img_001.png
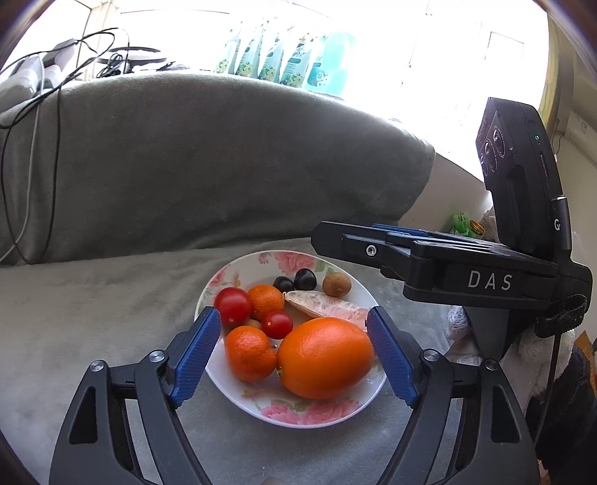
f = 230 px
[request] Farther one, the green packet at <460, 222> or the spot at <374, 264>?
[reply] the green packet at <460, 222>
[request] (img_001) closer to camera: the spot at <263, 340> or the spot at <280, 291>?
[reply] the spot at <263, 340>
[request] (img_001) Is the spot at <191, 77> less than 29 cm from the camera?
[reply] yes
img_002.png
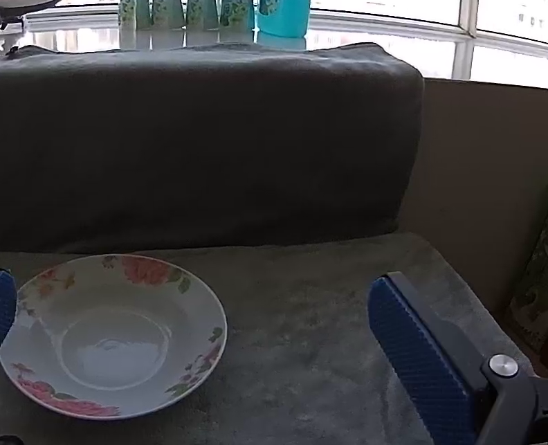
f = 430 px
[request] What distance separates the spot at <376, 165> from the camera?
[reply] 48 cm
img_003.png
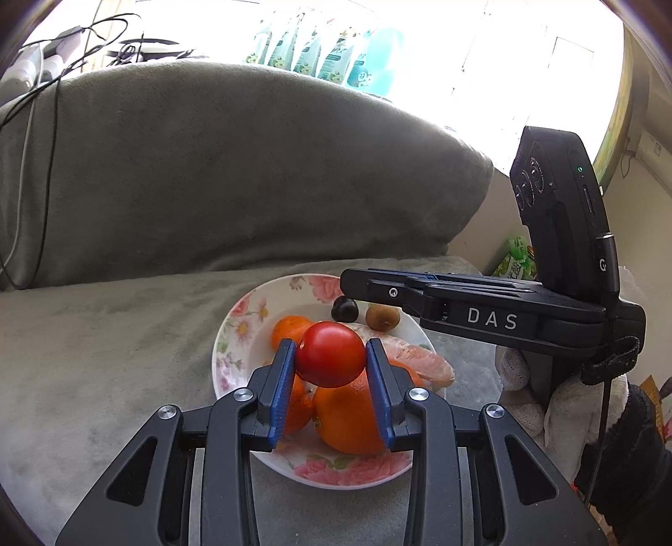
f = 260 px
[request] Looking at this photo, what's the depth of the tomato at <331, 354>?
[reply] 11 cm
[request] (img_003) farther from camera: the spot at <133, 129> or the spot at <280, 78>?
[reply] the spot at <280, 78>
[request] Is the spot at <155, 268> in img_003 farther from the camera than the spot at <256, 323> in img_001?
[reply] yes
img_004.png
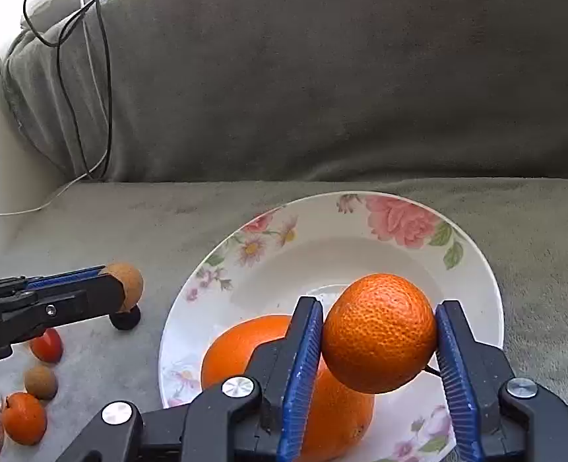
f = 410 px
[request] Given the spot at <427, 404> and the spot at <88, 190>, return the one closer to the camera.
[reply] the spot at <427, 404>
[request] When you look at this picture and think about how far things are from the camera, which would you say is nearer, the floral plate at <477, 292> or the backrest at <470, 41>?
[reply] the floral plate
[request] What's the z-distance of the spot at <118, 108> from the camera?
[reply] 38 cm
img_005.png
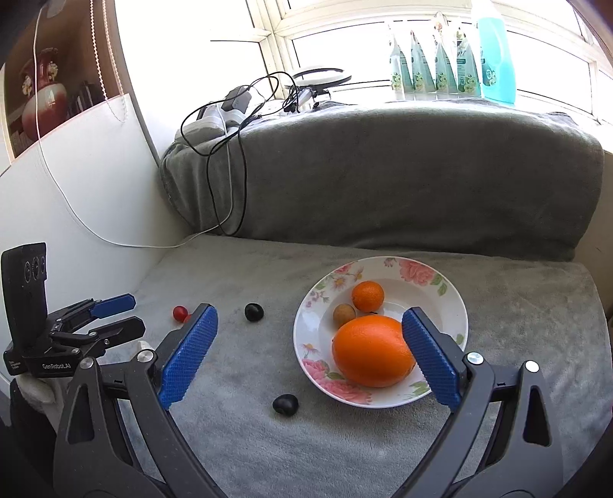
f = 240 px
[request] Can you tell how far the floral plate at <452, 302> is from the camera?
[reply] 21 cm
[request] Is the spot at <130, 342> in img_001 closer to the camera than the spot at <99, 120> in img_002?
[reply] yes
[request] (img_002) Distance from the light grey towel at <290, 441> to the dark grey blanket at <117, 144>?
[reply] 31 cm
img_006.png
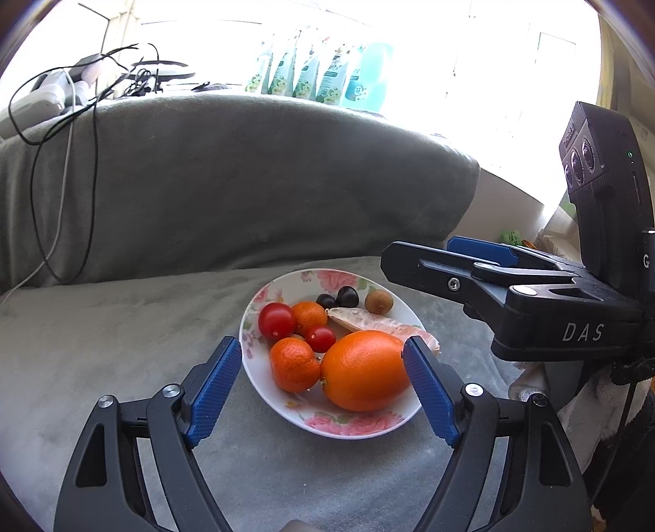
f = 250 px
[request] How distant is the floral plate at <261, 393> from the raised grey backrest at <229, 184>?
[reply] 20 cm
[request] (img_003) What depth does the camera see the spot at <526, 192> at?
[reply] 12 cm
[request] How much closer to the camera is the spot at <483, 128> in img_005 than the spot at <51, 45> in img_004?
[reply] 14 cm
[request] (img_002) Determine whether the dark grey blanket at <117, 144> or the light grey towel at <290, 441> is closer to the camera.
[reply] the light grey towel
